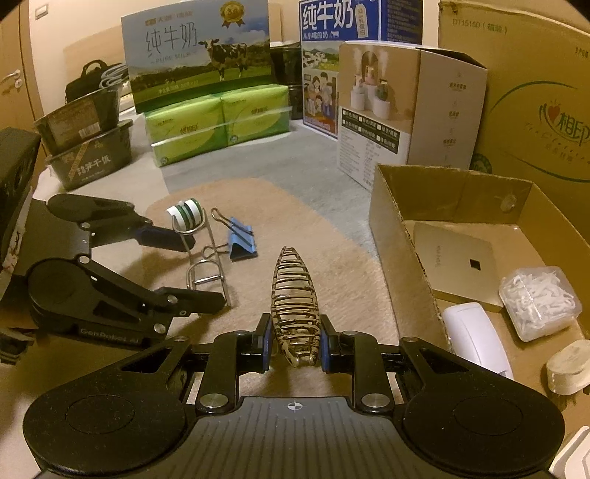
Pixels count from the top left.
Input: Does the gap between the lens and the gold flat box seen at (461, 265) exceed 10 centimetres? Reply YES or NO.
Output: YES
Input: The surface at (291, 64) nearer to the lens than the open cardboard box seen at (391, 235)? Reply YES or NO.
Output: NO
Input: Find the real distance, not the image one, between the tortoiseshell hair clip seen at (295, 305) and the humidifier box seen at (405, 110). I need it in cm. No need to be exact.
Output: Approximately 21 centimetres
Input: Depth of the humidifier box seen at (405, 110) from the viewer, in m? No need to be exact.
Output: Approximately 0.22 metres
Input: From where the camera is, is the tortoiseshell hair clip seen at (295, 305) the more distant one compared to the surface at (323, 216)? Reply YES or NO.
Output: NO
